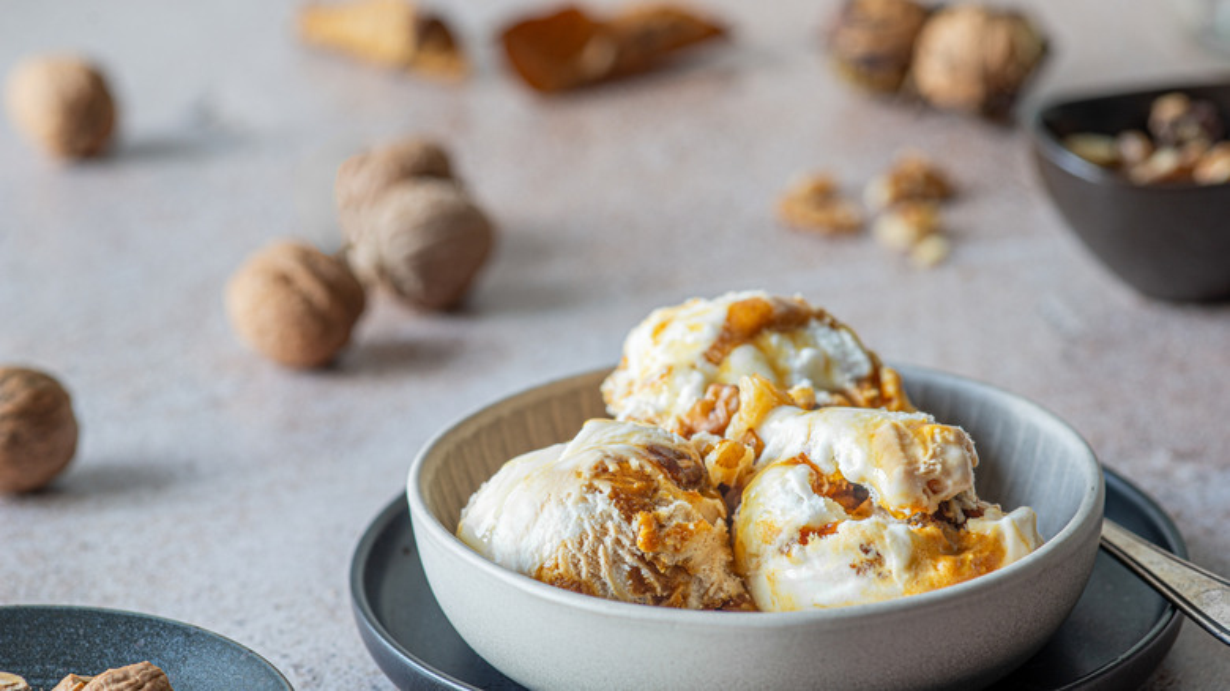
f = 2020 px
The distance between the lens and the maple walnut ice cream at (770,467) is 34.7 centimeters.
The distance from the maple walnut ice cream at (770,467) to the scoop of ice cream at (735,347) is 3.4 centimeters.
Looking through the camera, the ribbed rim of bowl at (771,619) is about 32.0 centimeters away.
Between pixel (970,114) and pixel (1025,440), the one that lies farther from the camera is pixel (970,114).
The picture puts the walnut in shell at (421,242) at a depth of 56.6 centimeters.
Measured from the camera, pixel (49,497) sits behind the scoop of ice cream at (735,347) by 10.5 centimeters.
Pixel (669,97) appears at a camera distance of 78.0 centimeters.
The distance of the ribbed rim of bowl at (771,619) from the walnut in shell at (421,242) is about 26.8 centimeters.
